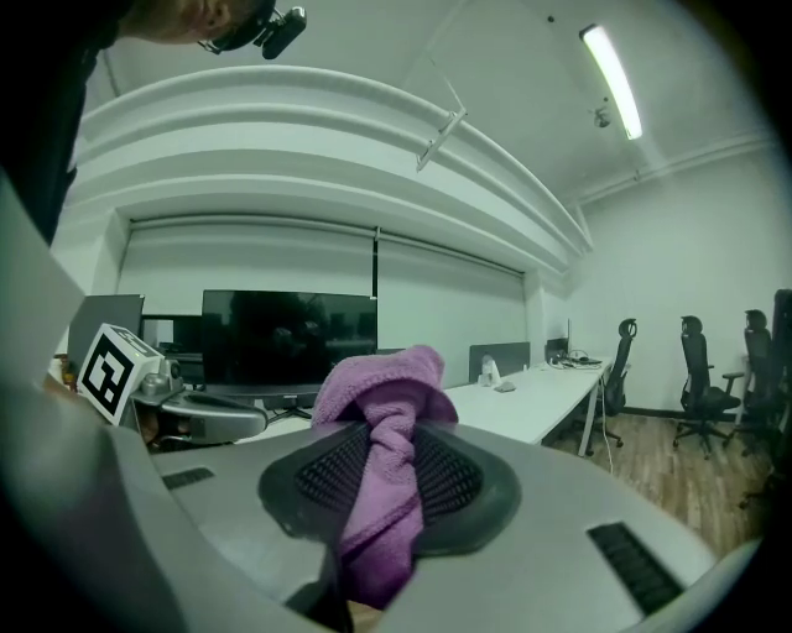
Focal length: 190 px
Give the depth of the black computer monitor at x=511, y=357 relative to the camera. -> 1265 mm
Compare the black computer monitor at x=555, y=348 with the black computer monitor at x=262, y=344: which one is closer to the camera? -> the black computer monitor at x=262, y=344
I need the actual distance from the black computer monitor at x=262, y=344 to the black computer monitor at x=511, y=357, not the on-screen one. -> 1509 mm
